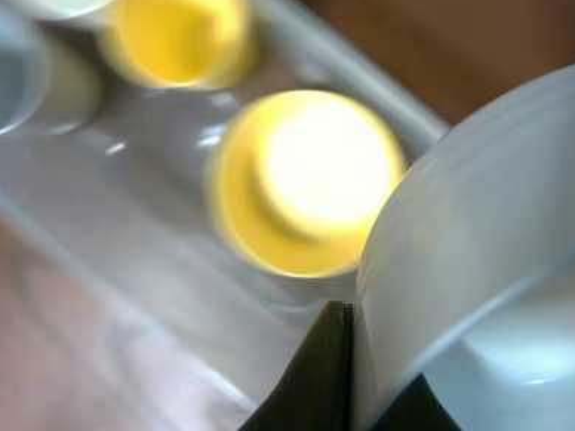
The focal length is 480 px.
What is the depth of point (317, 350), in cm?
7.0
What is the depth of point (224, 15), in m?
0.273
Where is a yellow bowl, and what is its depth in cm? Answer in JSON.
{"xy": [178, 40], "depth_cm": 30.9}
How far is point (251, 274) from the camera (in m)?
0.358
